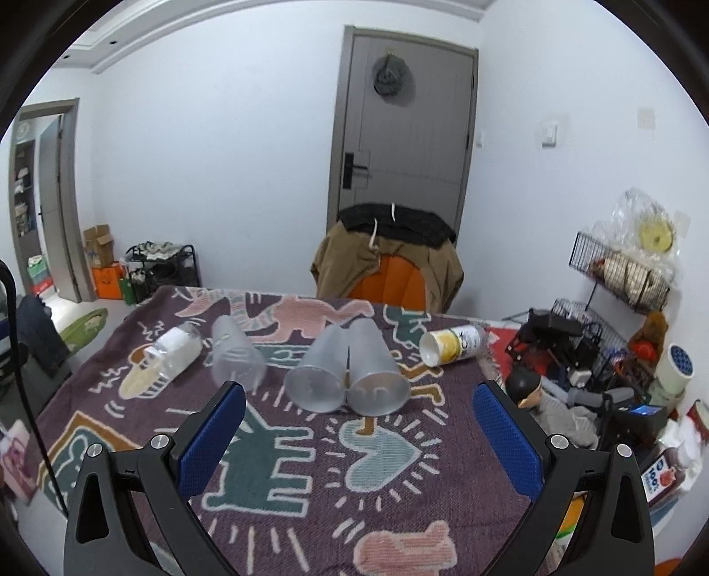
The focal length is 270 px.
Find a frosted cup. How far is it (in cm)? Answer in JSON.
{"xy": [313, 384], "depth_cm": 35.2}
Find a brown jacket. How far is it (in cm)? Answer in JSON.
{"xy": [343, 261], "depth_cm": 110.8}
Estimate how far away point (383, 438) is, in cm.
34.2
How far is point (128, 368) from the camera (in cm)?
37.1
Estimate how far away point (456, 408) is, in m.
0.39
